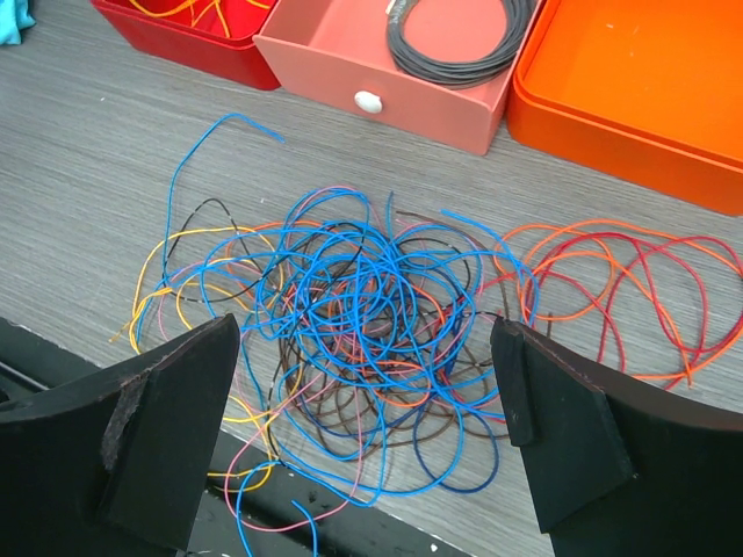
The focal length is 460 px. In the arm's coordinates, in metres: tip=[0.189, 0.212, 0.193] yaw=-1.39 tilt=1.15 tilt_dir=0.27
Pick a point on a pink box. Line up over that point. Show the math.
Pink box: at (316, 69)
Spot straight below the gripper: (419, 367)
Offset right in the image ~ -0.066 m
Offset up in the image ~ 0.213 m
Image right, in the arm's axes = (cos(yaw), sin(yaw)) = (cos(-1.39), sin(-1.39)) = (0.180, -0.984)
Image up, in the arm's axes = (-sin(yaw), cos(yaw)) = (0.984, 0.180)
Move = offset right * image right + offset up * image up = -0.066 * (0.180, -0.984) + 0.213 * (0.984, 0.180) = (0.198, 0.103) m
Target = tip + move = (0.189, 0.212) + (0.198, 0.103) = (0.387, 0.315) m
Length of the move = sqrt(0.198**2 + 0.103**2) = 0.223 m
Lined up before the move (within 0.02 m)? 0.223 >= 0.02, so no
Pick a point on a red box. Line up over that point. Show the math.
Red box: at (233, 58)
Spot straight below the gripper: (419, 367)
Offset right in the image ~ -0.138 m
Offset up in the image ~ 0.242 m
Image right, in the arm's axes = (cos(yaw), sin(yaw)) = (cos(-1.39), sin(-1.39)) = (0.180, -0.984)
Image up, in the arm's axes = (-sin(yaw), cos(yaw)) = (0.984, 0.180)
Move = offset right * image right + offset up * image up = -0.138 * (0.180, -0.984) + 0.242 * (0.984, 0.180) = (0.213, 0.179) m
Target = tip + move = (0.189, 0.212) + (0.213, 0.179) = (0.402, 0.391) m
Length of the move = sqrt(0.213**2 + 0.179**2) = 0.278 m
Lined up before the move (within 0.02 m)? 0.278 >= 0.02, so no
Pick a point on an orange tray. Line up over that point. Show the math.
Orange tray: at (628, 86)
Spot straight below the gripper: (419, 367)
Offset right in the image ~ 0.159 m
Offset up in the image ~ 0.205 m
Image right, in the arm's axes = (cos(yaw), sin(yaw)) = (cos(-1.39), sin(-1.39)) = (0.180, -0.984)
Image up, in the arm's axes = (-sin(yaw), cos(yaw)) = (0.984, 0.180)
Move = offset right * image right + offset up * image up = 0.159 * (0.180, -0.984) + 0.205 * (0.984, 0.180) = (0.230, -0.120) m
Target = tip + move = (0.189, 0.212) + (0.230, -0.120) = (0.419, 0.092) m
Length of the move = sqrt(0.230**2 + (-0.120)**2) = 0.259 m
Lined up before the move (within 0.02 m)? 0.259 >= 0.02, so no
